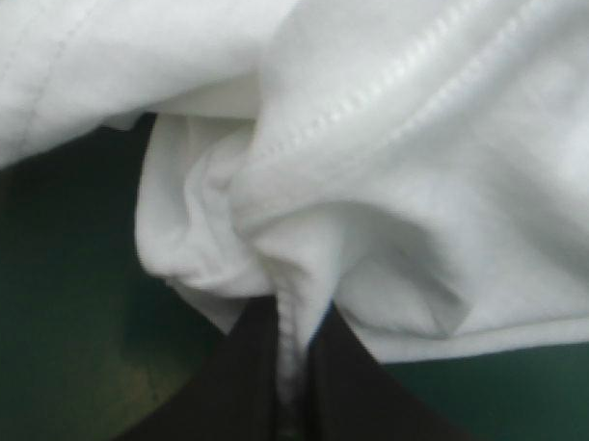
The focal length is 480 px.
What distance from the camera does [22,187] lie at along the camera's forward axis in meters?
0.134

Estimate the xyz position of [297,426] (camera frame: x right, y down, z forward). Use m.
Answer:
(0.001, 0.043, 0.104)

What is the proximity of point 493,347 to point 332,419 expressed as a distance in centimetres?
7.5

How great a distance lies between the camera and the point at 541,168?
0.374ft

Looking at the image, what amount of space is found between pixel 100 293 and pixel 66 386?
0.088 ft

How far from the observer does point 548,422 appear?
126 mm

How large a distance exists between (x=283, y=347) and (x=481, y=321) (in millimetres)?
55

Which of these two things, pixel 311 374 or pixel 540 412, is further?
pixel 540 412

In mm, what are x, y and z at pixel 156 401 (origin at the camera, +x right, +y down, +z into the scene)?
(-37, 49, 132)

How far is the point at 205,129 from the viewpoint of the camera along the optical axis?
0.400 feet

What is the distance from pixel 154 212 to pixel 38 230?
0.040 meters

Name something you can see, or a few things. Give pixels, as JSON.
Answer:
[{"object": "T-shirt", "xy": [389, 169]}]

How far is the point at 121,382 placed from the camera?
133 mm

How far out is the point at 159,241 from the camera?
115 mm

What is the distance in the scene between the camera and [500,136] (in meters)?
0.114

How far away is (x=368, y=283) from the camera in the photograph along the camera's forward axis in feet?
0.394
